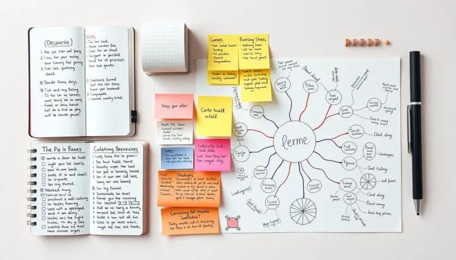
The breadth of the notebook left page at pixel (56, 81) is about 6.2 cm.
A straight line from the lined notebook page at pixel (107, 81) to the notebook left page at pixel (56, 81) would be 5.8 cm long.
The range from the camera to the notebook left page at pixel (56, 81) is 64.2 cm.
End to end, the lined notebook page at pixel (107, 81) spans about 12.5 cm.
